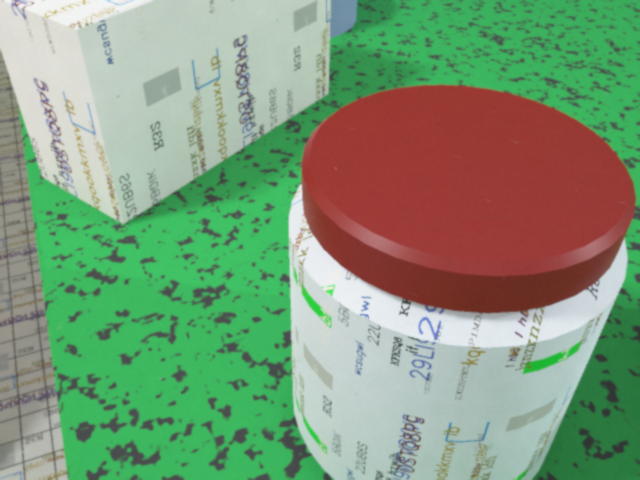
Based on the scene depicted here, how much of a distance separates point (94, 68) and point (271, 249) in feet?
0.343

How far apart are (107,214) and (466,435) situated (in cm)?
20.8

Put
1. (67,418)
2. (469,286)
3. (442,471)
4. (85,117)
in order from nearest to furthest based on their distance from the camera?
(469,286) → (442,471) → (67,418) → (85,117)

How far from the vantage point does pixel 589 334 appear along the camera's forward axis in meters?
0.152

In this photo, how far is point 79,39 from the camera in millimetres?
243

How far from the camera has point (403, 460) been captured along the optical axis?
0.173 metres

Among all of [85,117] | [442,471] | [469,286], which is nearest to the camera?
[469,286]

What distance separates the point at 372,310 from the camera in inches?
5.73

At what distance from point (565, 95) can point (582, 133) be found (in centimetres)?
25.7

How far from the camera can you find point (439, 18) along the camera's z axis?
0.497 metres

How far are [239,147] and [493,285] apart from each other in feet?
0.782

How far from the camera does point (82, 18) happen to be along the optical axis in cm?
24.6

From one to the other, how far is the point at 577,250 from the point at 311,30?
0.262 metres

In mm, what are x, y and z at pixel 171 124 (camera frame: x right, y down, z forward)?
(-69, -54, 300)

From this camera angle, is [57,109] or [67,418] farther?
[57,109]

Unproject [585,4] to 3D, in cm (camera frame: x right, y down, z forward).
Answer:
(21.6, -19.1, 52.3)

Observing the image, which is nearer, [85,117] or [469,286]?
[469,286]

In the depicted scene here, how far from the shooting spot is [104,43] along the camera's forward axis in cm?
25.3

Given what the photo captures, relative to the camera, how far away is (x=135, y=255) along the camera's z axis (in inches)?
11.25

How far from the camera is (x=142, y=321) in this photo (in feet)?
0.840

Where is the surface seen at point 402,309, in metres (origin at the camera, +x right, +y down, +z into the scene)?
(0.018, 0.015, 0.143)

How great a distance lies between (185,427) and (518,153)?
0.462 feet
